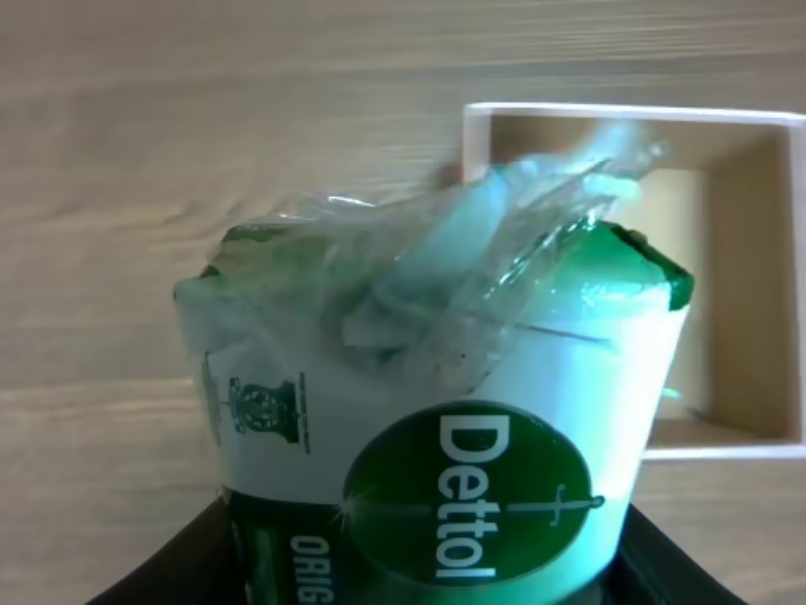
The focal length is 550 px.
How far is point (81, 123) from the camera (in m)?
0.375
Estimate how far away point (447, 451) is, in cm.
6.1
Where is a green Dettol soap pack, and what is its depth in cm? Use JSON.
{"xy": [430, 336], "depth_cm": 5.7}
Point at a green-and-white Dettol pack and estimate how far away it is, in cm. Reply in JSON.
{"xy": [417, 494], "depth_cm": 6.3}
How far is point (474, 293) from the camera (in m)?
0.057
